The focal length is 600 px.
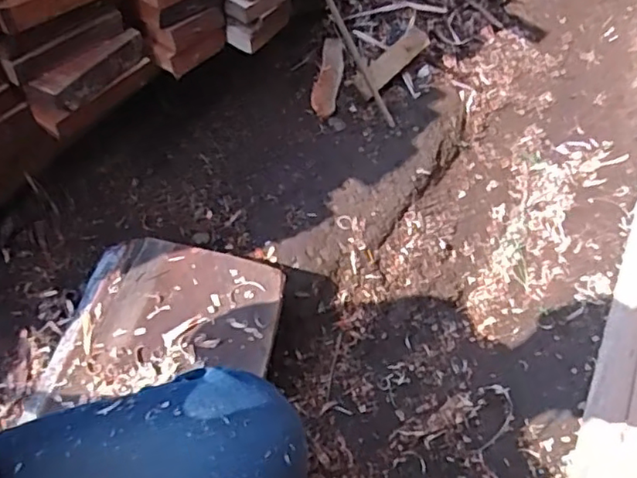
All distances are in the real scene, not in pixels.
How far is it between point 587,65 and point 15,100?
1.414 m

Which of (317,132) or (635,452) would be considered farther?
(317,132)

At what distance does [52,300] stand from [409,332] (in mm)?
645

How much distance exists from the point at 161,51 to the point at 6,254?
43.6 centimetres

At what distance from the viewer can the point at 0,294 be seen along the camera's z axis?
1.012 meters

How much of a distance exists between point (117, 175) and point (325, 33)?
0.610m

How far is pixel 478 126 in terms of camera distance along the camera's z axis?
4.797 ft

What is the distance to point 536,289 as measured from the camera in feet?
3.850

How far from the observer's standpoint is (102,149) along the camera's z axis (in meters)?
1.170

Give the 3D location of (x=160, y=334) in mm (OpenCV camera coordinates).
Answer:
(-238, 144, 911)

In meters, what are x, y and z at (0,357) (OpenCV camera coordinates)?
(-0.506, 0.189, 0.960)

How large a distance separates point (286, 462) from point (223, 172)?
908 mm

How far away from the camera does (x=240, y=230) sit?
3.775 ft

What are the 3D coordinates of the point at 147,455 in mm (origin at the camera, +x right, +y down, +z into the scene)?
(-105, 133, 371)

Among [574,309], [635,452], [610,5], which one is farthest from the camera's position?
[610,5]

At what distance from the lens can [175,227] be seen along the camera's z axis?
1.145 m

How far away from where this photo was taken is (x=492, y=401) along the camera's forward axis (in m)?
1.028

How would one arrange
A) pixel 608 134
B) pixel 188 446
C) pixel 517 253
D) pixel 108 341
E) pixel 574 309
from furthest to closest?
pixel 608 134
pixel 517 253
pixel 574 309
pixel 108 341
pixel 188 446

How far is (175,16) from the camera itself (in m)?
0.968

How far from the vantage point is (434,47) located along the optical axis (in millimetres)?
1499

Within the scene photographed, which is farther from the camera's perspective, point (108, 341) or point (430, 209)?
point (430, 209)

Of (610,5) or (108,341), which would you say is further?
(610,5)

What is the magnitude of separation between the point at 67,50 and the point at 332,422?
73.6 centimetres
